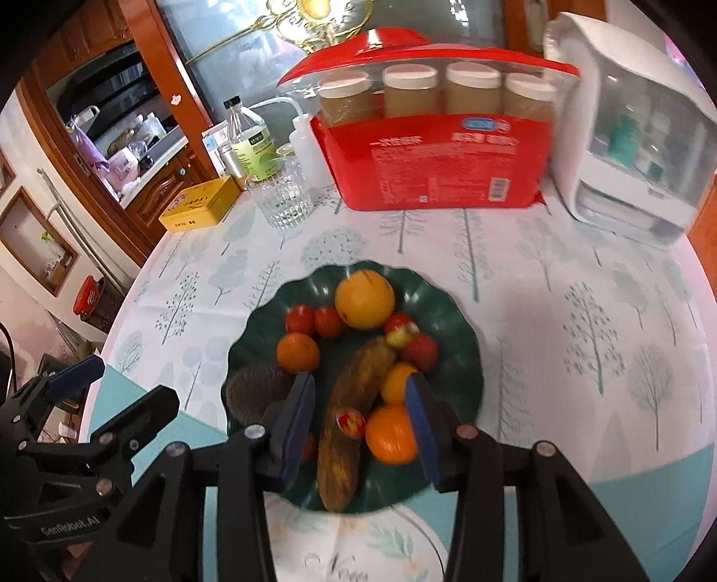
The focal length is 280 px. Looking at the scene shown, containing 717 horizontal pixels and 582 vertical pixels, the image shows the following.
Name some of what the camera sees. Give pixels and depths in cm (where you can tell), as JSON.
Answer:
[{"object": "tangerine", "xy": [297, 353], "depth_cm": 23.1}, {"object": "orange", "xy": [364, 300], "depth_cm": 23.3}, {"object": "glass", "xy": [281, 202]}, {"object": "dark green plate", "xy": [466, 358], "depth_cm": 21.5}, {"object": "browned banana", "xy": [354, 403], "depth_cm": 19.7}]

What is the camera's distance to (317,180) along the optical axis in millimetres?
410

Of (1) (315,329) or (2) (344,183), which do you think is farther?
(2) (344,183)

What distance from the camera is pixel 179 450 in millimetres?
63

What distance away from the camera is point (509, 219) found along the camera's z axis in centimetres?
31.0

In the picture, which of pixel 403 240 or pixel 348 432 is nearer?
pixel 348 432

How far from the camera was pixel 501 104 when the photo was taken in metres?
0.194

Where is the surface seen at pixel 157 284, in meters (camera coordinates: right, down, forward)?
(-0.374, -0.043, 0.407)

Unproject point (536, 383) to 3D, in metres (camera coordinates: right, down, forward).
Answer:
(0.162, 0.069, 0.206)

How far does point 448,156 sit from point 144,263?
1.354 metres

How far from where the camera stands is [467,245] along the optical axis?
30.2 centimetres

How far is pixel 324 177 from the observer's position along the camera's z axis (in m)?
0.409

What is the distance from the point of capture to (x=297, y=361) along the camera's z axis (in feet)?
0.751

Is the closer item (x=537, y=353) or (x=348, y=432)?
(x=348, y=432)

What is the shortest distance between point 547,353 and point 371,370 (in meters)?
0.173

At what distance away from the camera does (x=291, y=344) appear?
234 millimetres

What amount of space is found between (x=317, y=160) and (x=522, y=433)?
0.440 m

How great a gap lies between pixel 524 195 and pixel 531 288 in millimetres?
136
